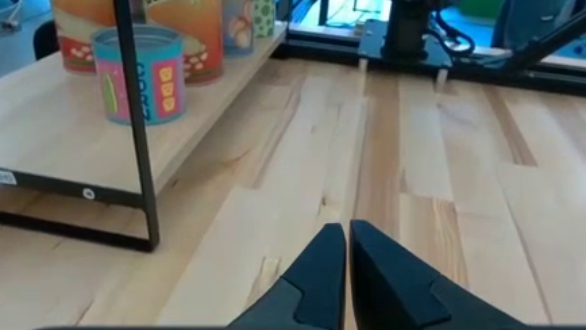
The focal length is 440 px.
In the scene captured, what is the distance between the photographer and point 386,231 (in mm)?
309

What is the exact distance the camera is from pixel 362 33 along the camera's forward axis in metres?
0.646

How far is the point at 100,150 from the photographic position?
0.294 meters

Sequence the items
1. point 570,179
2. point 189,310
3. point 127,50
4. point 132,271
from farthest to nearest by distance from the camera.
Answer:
1. point 570,179
2. point 132,271
3. point 189,310
4. point 127,50

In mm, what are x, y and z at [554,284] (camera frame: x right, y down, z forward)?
(168, 77, 275)

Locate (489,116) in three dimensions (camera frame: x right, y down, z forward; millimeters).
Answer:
(221, -54, 486)

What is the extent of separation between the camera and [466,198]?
1.151ft

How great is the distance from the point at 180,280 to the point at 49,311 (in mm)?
69

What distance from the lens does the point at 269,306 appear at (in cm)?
6.4

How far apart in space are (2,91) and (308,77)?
0.323 metres

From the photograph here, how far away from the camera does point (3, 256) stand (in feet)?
0.875

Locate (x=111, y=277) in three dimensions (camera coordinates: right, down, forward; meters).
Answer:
(-0.106, 0.066, 0.259)

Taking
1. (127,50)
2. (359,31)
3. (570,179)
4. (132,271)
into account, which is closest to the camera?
(127,50)

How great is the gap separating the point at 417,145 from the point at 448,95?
0.491ft

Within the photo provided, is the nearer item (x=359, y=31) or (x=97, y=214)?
(x=97, y=214)

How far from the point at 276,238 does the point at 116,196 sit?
0.104m

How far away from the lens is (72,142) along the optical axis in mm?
299

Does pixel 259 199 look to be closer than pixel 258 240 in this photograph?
No

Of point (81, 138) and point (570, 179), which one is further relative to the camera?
point (570, 179)

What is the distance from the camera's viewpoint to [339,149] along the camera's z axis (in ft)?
1.326

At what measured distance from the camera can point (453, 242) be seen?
30.3cm

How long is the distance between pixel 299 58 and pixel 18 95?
0.353 metres

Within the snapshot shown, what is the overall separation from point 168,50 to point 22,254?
0.530 feet
